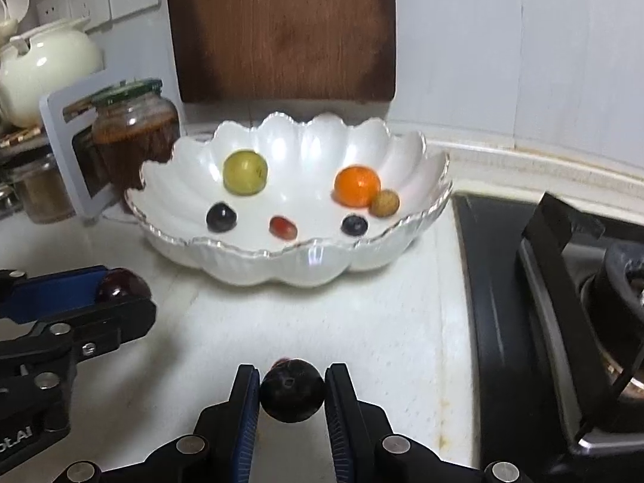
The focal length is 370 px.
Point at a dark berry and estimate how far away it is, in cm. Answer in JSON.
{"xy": [291, 391], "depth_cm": 11.5}
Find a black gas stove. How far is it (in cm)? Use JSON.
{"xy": [586, 418], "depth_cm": 13.6}
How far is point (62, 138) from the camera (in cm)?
32.1
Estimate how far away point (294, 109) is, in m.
0.424
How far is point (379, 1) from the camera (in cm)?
29.0
